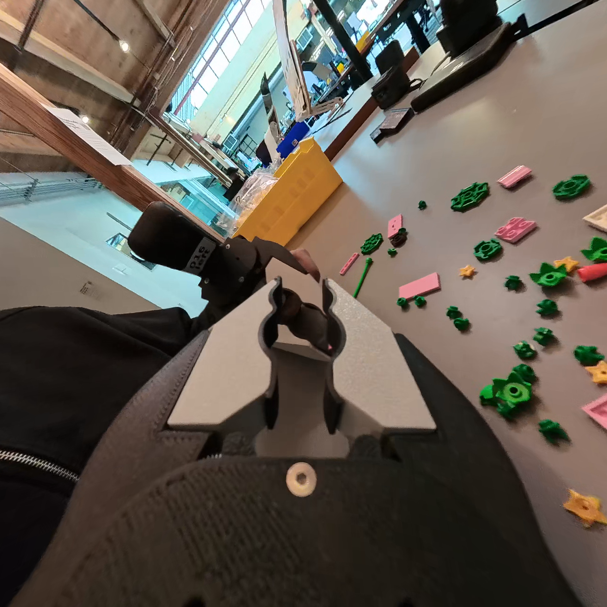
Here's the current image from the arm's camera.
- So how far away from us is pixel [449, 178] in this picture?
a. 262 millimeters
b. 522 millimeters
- a
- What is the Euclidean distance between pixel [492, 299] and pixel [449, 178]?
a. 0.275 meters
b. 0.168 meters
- b
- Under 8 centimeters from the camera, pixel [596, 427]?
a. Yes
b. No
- b
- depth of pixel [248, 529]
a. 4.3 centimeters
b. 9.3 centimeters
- a
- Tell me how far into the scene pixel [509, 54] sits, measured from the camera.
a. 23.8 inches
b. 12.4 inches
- b
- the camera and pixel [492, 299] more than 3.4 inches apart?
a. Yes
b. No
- a
